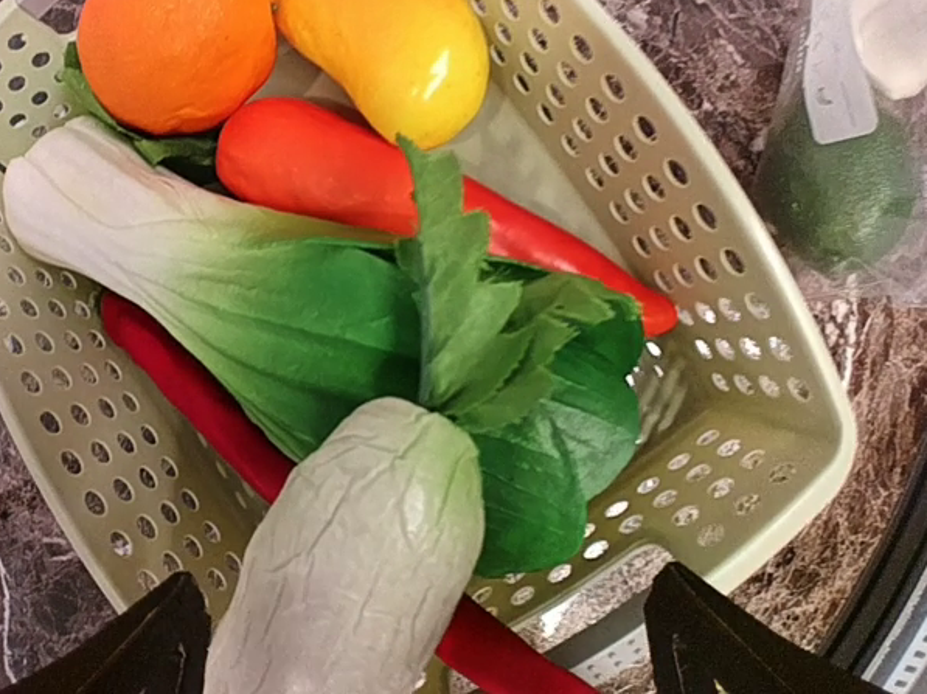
What's the lateral misalignment of the dark green food seen at (839, 201) relative to the jaws (meters)? right: 0.137
For a student exercise: find the displacement, in the gripper frame, from the fingertips to the basket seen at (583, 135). [meters] right: 0.053, up: 0.077, forward: 0.116
How deep is the dark green food seen at (839, 201) relative to the fingertips, in the gripper's pointing direction (meters)? 0.078
